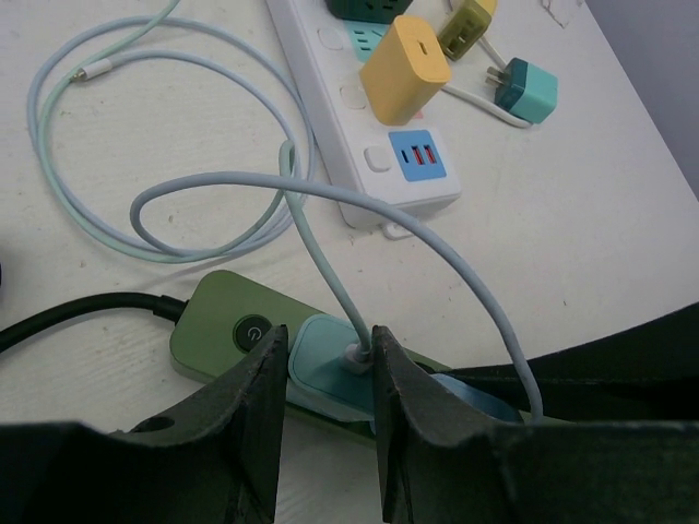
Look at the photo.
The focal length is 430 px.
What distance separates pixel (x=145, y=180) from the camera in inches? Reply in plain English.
Estimated at 8.3 inches.

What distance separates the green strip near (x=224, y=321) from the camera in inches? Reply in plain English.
Estimated at 7.0 inches.

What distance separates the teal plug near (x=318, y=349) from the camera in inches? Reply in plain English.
Estimated at 5.6 inches.

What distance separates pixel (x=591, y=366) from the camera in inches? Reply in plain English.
Estimated at 4.9 inches.

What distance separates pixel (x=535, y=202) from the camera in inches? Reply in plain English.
Estimated at 13.7 inches.

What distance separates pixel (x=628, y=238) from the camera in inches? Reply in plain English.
Estimated at 15.7 inches.

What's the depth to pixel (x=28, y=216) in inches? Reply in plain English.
Approximately 7.2 inches.

